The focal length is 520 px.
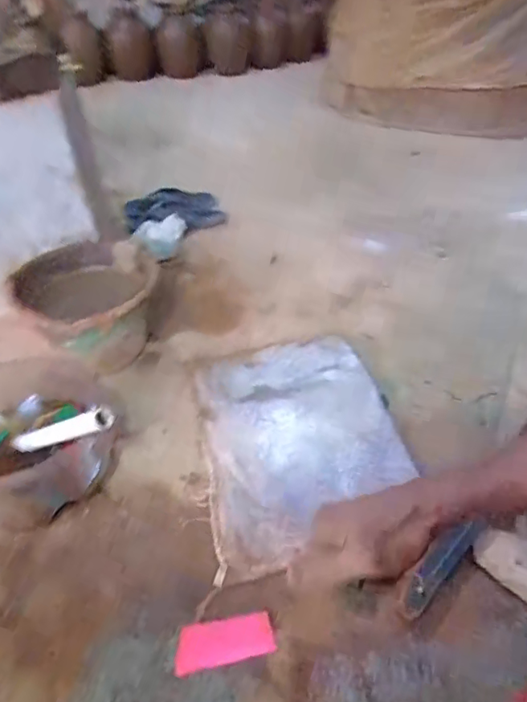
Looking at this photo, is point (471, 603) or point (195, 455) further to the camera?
point (195, 455)

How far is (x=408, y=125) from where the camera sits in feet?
6.53

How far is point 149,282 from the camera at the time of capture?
1.00 metres

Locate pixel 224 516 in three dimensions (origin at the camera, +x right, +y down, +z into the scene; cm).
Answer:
(-5.3, 22.7, 70.6)

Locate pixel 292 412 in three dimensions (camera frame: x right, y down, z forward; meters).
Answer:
(0.046, 0.098, 0.827)

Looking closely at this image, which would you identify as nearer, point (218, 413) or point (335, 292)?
point (218, 413)

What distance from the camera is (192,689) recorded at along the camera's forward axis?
0.55 metres

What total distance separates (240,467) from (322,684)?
0.960ft

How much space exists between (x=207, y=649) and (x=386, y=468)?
340 millimetres

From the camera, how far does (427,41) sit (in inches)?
72.16

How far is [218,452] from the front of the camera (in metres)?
0.78

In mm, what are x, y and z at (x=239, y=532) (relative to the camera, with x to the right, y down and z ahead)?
(-31, 242, 686)

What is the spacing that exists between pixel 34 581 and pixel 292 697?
1.134ft

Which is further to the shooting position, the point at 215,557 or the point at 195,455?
the point at 195,455

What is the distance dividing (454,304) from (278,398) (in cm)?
46.3

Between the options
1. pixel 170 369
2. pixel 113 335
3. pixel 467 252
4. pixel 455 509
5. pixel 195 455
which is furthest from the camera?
pixel 467 252

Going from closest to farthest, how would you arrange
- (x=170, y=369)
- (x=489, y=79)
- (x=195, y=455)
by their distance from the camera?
(x=195, y=455) → (x=170, y=369) → (x=489, y=79)

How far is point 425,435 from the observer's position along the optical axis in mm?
805

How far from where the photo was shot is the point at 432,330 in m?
1.01

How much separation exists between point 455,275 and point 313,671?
0.84 meters

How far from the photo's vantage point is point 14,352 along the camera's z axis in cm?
94.2

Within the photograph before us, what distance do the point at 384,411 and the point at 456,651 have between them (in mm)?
352

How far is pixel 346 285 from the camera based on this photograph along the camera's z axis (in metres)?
1.19
